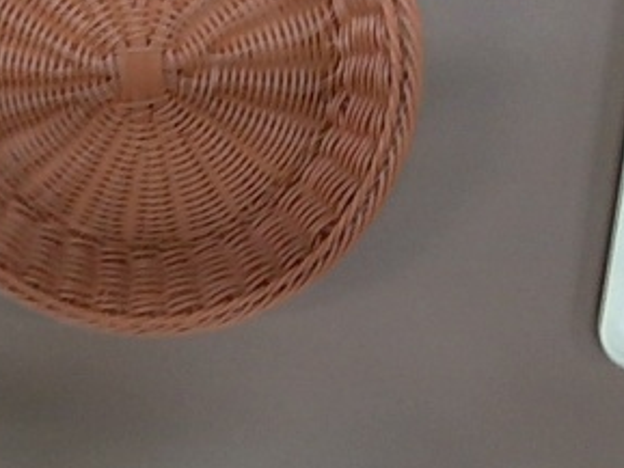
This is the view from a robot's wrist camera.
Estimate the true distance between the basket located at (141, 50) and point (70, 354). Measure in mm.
around 212 mm
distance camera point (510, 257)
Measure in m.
around 0.550 m
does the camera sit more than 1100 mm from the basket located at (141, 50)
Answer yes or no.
no
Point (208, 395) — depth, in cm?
around 56.6 cm
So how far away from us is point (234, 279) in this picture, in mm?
around 494 mm
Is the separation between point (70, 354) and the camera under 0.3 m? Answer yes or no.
no
